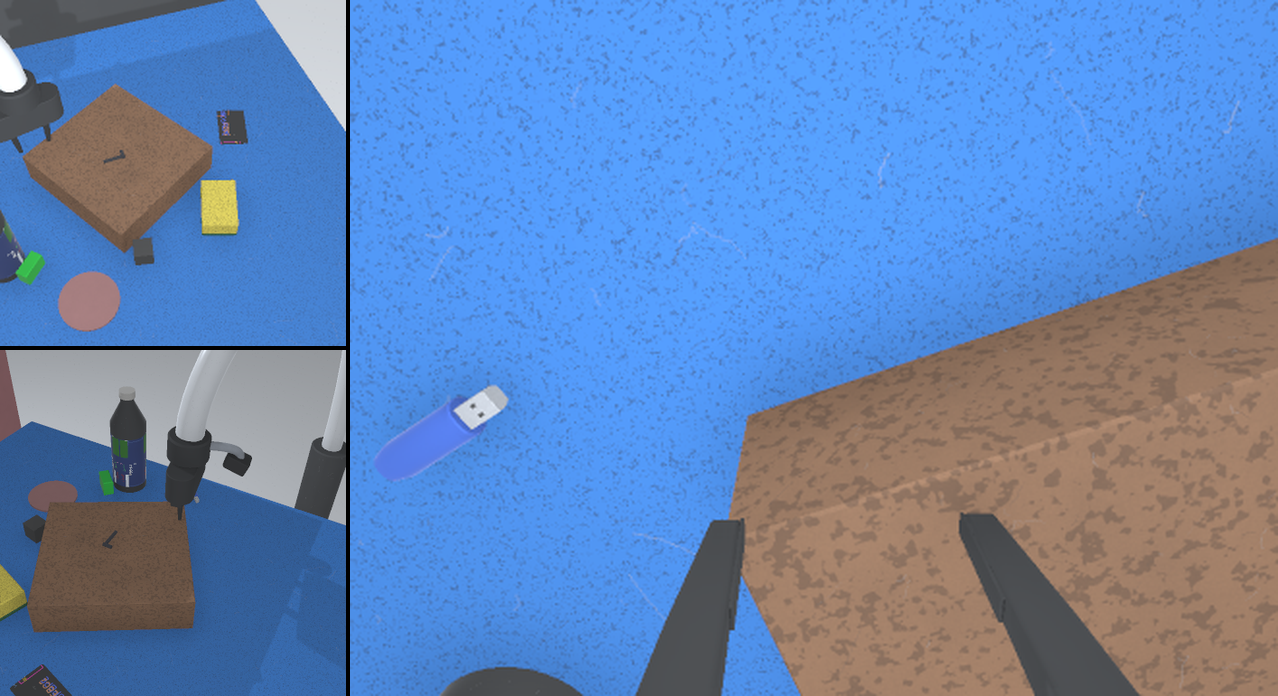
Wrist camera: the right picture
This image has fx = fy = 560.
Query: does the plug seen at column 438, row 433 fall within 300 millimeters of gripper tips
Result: Yes
